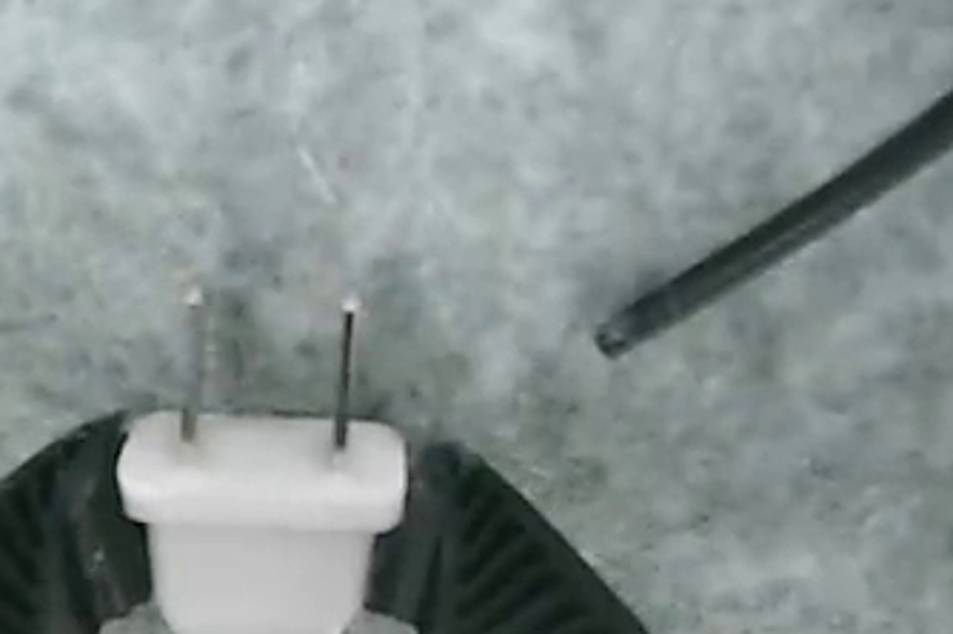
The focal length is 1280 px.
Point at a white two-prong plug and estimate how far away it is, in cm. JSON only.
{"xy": [261, 509], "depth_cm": 10.7}
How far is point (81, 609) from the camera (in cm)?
10.5
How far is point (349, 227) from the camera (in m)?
0.110
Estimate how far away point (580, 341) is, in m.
0.116
